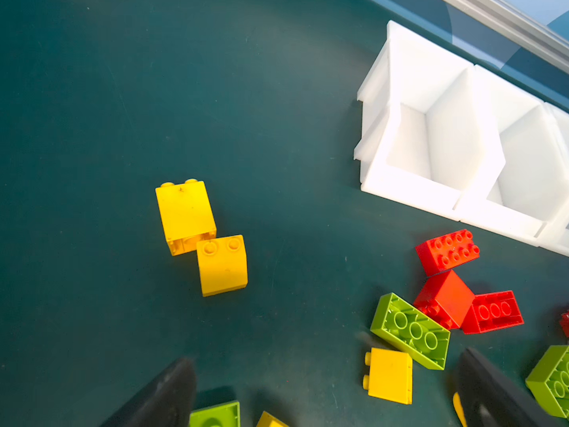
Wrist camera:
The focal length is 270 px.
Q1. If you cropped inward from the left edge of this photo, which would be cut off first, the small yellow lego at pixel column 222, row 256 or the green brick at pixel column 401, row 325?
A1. The small yellow lego

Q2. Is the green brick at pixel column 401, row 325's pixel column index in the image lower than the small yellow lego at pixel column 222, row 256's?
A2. No

